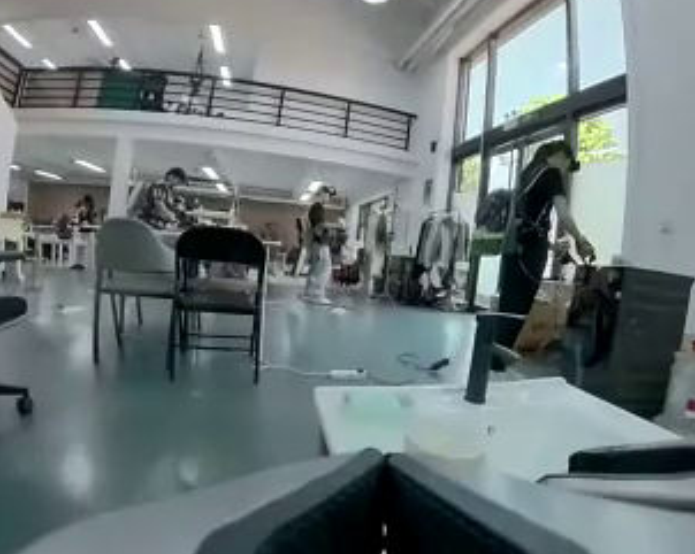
<question>Depth to the spot at pixel [567, 362], please. Use a full sentence.</question>
<answer>The spot at pixel [567, 362] has a depth from the camera of 6.4 feet.</answer>
<question>Estimate, in the real 3D scene, the distance from the spot at pixel [201, 26] to the spot at pixel [491, 145]. Use a full sentence.</question>
<answer>As the crow flies, the spot at pixel [201, 26] to the spot at pixel [491, 145] is 16.6 feet.</answer>
<question>which one is more distant the spot at pixel [569, 99] or the spot at pixel [507, 194]
Use a full sentence.</question>
<answer>Depth comparison of the spot at pixel [569, 99] and the spot at pixel [507, 194]: the farther is the spot at pixel [569, 99].</answer>
<question>Is the spot at pixel [491, 145] less than 7 feet from the camera?</question>
<answer>no</answer>
<question>please estimate depth for the spot at pixel [120, 196]
Use a full sentence.</question>
<answer>Relative to the camera, the spot at pixel [120, 196] sits at a depth of 16.2 feet.</answer>
<question>Which is more close to camera, the spot at pixel [238, 299] or the spot at pixel [201, 26]? Use a full sentence.</question>
<answer>Between the spot at pixel [201, 26] and the spot at pixel [238, 299], the nearer to the camera turns out to be the spot at pixel [238, 299].</answer>
